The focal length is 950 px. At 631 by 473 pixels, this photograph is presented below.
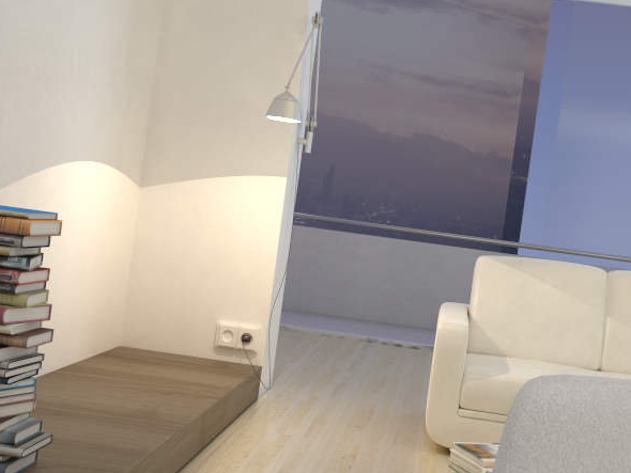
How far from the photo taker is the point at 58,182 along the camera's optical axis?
374 cm

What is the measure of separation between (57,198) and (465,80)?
1028cm

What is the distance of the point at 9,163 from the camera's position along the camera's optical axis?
3318 millimetres

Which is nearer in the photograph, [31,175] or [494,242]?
[31,175]

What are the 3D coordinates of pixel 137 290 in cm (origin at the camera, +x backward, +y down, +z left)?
(-471, 27, 87)

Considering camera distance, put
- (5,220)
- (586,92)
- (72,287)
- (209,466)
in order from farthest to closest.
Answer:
(586,92) > (72,287) > (209,466) > (5,220)

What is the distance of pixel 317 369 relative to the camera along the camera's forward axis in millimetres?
5663

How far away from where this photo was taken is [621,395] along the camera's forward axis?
2.70 feet

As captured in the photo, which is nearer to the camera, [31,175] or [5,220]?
[5,220]

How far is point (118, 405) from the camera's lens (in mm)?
3481

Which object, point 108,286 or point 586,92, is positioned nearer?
point 108,286

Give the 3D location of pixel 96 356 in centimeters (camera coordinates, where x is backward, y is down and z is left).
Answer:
(-438, 54, 99)

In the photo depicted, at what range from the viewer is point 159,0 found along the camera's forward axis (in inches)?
182

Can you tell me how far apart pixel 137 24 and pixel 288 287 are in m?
4.28

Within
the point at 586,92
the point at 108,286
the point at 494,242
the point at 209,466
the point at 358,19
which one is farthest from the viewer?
the point at 358,19

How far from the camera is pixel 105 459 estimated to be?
9.16 ft

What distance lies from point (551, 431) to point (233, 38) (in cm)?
401

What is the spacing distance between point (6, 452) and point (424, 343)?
4.97 meters

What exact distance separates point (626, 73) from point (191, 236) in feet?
12.6

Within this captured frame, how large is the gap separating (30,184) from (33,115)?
25 centimetres

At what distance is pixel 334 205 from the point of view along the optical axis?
1236 centimetres

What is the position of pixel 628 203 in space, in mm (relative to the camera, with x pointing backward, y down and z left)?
(-6886, -246, -2319)

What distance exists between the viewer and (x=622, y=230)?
271 inches
